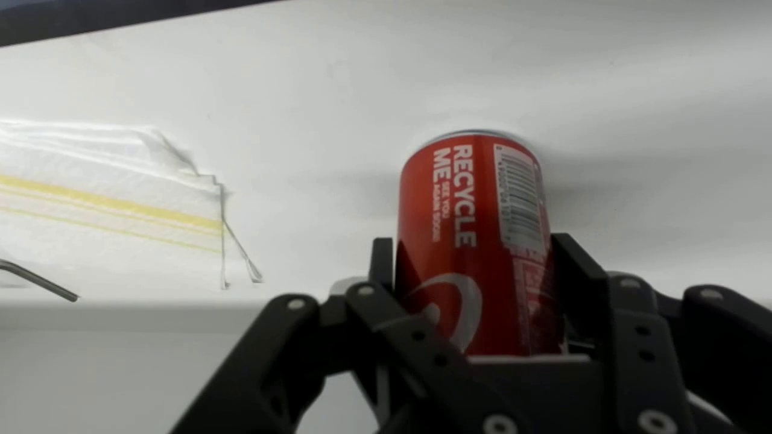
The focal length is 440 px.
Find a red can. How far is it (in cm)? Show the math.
Position in the image: (473, 233)
Opposite edges: (396, 255), (549, 238)
Span in the image = √((549 − 396)² + (255 − 238)²) = 154 px
Actual span ≈ 5.2 cm
Depth = focal length × actual span / span in the image = 440 × 5.2 / 154 = 14.9 cm
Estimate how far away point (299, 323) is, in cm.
10.8
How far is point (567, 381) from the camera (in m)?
0.088
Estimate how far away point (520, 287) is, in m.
0.132
